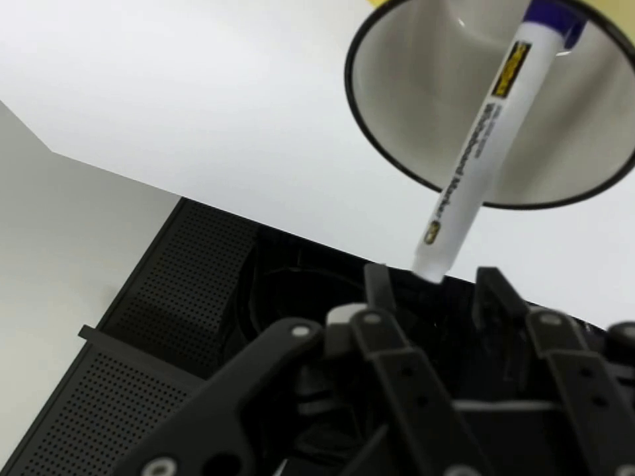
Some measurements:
Would you say the spot at pixel (98, 51) sits under 200 mm away from the camera? Reply YES or NO.

NO

How far does the spot at pixel (13, 194) sit from the marker near (489, 152) in millimetres?

The distance is about 976 mm.

Less than 2000 mm between the lens and the spot at pixel (13, 194)? Reply YES or NO.

YES

From where this photo was taken, how far away is the marker near (489, 152) in millimetres?

Roughly 147 mm from the viewpoint.

